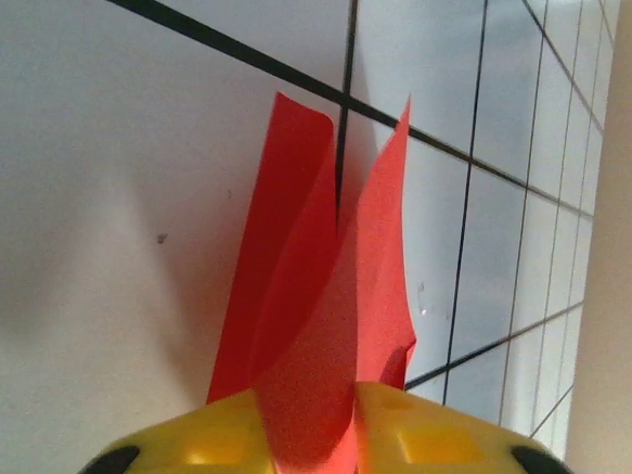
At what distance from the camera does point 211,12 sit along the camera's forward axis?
9.0 cm

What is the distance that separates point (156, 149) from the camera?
8.4 centimetres

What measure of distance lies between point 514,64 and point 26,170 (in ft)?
0.814

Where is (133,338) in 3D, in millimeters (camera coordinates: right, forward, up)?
(-36, 83, -20)

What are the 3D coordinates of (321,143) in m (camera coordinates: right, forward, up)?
(0.002, 0.120, 0.026)

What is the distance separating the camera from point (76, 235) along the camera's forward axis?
0.243ft

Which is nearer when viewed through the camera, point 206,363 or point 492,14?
point 206,363

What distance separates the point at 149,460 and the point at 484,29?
0.218 meters

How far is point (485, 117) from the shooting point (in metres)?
0.213

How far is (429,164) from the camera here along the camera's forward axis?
0.172 m

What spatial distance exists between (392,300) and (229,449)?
0.093 meters

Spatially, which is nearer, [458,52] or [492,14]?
[458,52]

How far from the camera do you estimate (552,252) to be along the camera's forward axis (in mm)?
356

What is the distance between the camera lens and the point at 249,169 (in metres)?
0.102

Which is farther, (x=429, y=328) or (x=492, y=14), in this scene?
(x=492, y=14)

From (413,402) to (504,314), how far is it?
21.5 cm

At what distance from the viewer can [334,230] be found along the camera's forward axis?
0.125 metres

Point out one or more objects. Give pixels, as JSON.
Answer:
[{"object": "paper", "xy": [329, 276]}]
